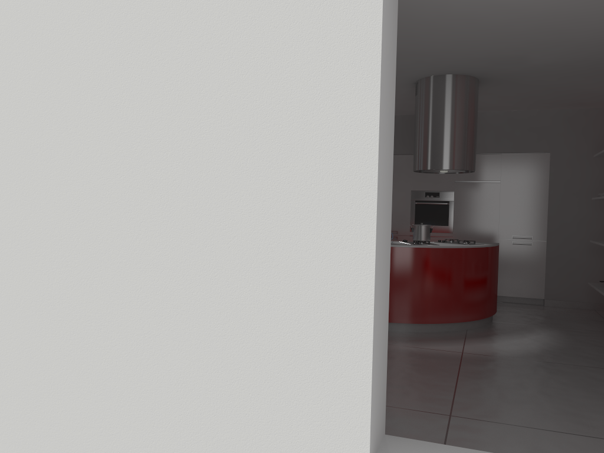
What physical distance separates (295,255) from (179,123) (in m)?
0.72

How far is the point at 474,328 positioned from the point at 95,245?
4.36 metres

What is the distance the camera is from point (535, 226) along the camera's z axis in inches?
275

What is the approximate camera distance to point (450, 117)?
5.25 m

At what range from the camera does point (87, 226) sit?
7.48ft

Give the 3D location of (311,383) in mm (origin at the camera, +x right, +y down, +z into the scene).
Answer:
(34, 586, 1949)

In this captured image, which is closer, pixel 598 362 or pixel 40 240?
pixel 40 240

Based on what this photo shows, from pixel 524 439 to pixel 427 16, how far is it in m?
2.79

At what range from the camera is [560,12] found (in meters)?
3.56

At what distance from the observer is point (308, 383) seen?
195 cm

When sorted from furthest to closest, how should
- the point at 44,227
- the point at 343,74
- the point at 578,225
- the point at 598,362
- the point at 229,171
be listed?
the point at 578,225 → the point at 598,362 → the point at 44,227 → the point at 229,171 → the point at 343,74

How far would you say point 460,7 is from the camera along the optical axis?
3514 mm

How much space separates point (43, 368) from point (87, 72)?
53.0 inches

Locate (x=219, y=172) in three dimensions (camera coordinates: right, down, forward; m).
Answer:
(-0.33, -0.21, 2.06)

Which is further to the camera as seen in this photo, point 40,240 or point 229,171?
point 40,240

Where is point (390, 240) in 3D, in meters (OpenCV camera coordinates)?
(0.36, 0.06, 2.12)

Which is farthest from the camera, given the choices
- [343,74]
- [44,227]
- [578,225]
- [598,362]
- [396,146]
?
[396,146]

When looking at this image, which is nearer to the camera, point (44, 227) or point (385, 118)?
point (385, 118)

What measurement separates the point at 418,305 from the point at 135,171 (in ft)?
12.2

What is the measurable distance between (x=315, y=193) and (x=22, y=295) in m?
1.50

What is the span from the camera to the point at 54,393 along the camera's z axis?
7.77 ft

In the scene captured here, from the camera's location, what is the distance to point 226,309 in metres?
2.06

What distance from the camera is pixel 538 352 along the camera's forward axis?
463cm
